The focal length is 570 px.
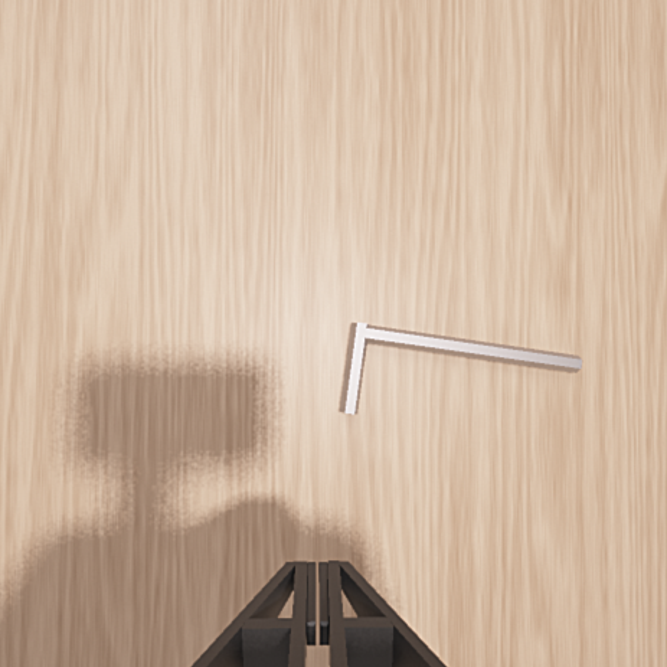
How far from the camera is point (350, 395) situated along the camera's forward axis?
20.5 centimetres

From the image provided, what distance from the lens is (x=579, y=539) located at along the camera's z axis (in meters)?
0.217

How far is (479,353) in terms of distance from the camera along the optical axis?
21.0cm

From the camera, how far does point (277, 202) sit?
0.211m

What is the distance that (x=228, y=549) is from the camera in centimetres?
20.3

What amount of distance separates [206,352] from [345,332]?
5.1cm

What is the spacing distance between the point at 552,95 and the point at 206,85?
13.2cm

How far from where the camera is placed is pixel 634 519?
220 mm

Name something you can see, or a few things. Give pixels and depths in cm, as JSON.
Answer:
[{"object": "hex key", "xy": [438, 346], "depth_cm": 20.9}]

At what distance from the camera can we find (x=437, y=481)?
0.697 ft

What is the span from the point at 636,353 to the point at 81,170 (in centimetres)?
21.9

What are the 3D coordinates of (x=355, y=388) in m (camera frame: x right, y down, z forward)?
(0.008, 0.020, 0.205)

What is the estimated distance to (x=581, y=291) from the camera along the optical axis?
0.728ft

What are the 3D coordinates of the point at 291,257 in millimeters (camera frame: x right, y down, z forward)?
(-16, -28, 211)

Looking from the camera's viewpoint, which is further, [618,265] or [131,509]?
[618,265]

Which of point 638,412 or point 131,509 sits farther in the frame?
point 638,412

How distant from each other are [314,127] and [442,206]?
0.056 metres
